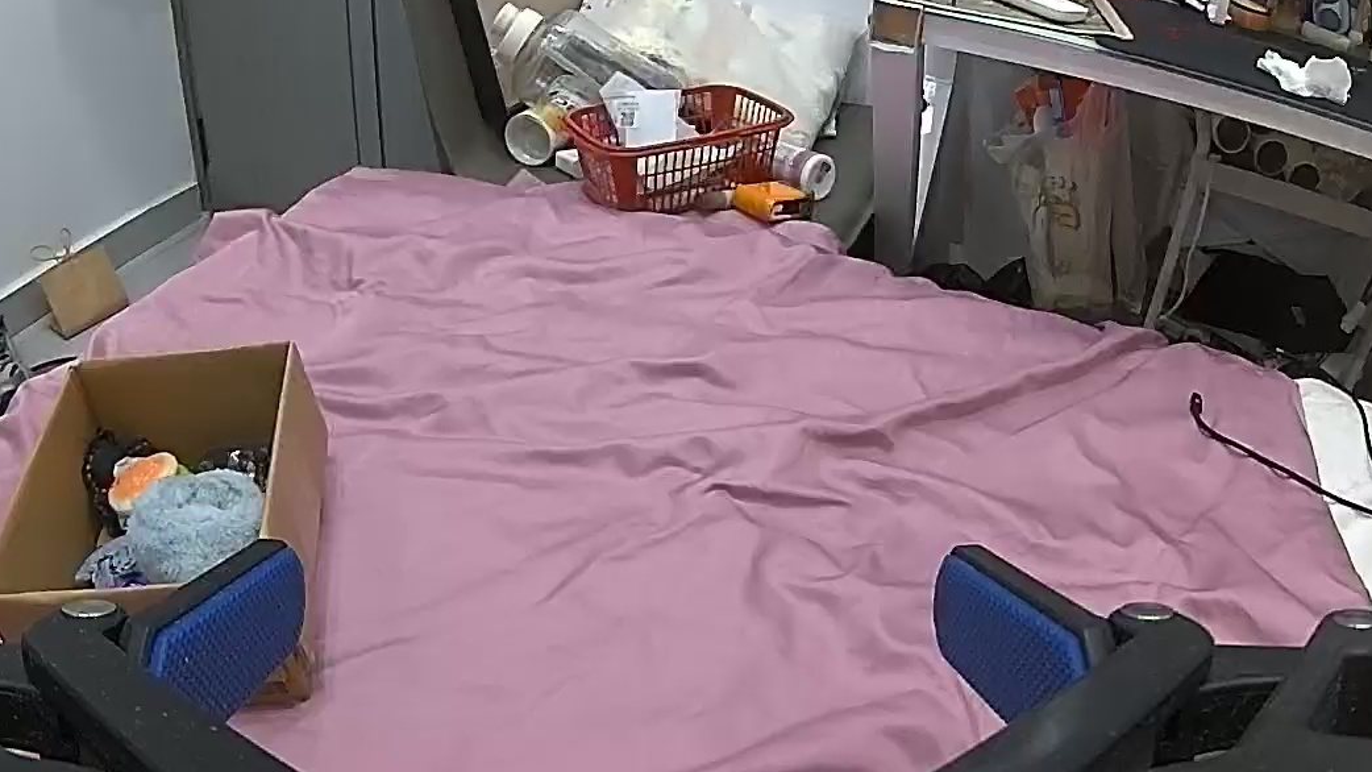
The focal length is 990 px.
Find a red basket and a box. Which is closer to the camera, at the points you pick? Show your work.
Red basket: at (614, 178), depth ≈ 90.6 cm
Box: at (227, 398), depth ≈ 57.4 cm
Depths: 57.4 < 90.6
Closer to the camera: box
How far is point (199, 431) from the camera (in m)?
0.581
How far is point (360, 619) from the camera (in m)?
0.497
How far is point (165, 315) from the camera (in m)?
0.748
